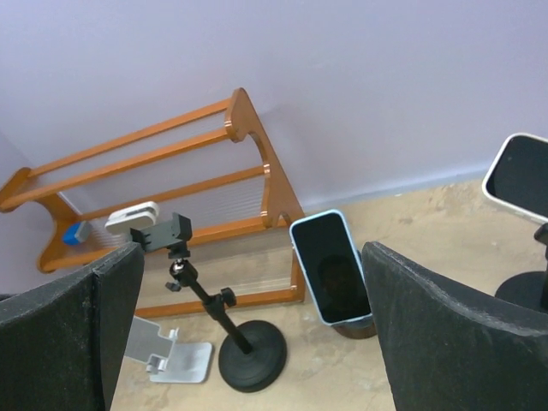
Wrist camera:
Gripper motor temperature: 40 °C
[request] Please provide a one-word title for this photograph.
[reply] Tabletop
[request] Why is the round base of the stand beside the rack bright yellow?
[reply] The round base of that stand is black rather than bright yellow.
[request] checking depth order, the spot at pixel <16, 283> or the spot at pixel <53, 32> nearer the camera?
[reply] spot at pixel <53, 32>
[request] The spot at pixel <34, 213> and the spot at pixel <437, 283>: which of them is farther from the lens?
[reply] spot at pixel <34, 213>
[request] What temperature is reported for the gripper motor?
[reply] 40 °C
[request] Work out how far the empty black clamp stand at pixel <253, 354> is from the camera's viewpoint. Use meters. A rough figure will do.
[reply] 0.56
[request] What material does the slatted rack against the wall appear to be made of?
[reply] The rack appears to be made of wood.
